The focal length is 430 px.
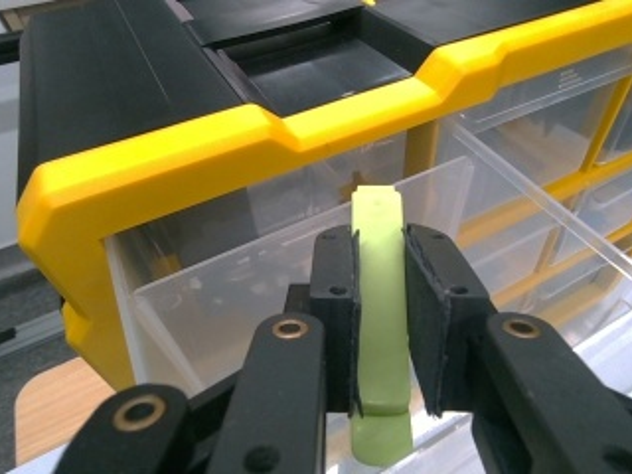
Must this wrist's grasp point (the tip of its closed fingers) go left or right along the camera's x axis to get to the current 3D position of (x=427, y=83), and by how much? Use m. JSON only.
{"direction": "right", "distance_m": 0.024}

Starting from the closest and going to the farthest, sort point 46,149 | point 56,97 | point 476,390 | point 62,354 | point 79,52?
point 476,390 → point 46,149 → point 56,97 → point 79,52 → point 62,354

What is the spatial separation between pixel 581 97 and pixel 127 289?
0.210m

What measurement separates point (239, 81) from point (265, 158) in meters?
0.038

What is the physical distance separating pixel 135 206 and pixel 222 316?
42 millimetres

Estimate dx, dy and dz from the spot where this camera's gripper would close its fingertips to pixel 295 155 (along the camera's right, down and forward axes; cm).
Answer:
(-2.1, -3.2, 1.5)

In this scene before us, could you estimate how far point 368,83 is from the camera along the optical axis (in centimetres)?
15.1

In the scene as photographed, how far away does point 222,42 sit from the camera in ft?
0.547

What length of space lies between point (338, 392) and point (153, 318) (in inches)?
2.49

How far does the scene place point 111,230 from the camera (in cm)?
11.6

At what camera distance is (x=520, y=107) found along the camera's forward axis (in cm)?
16.7

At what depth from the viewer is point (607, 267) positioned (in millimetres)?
116

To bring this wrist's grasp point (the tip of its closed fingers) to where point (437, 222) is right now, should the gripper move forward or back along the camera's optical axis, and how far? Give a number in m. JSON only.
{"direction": "forward", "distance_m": 0.044}

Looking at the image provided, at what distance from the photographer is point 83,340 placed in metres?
0.136

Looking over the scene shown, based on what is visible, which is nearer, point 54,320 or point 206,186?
point 206,186

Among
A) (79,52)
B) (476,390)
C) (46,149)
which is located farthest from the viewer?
(79,52)

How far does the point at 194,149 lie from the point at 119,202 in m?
0.024

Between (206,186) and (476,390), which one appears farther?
(206,186)

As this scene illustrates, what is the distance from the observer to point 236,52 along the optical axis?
6.78 inches

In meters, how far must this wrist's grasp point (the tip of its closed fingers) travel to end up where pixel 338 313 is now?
0.038

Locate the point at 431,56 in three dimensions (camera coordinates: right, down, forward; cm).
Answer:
(4.0, -6.2, 14.6)

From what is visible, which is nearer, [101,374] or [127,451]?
[127,451]

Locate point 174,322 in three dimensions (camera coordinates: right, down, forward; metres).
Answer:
(-0.041, 0.025, 0.126)

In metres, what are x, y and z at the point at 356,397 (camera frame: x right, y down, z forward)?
(0.008, 0.030, 0.081)

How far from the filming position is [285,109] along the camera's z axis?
143 mm

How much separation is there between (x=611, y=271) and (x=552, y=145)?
12.2 centimetres

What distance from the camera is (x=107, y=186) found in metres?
0.109
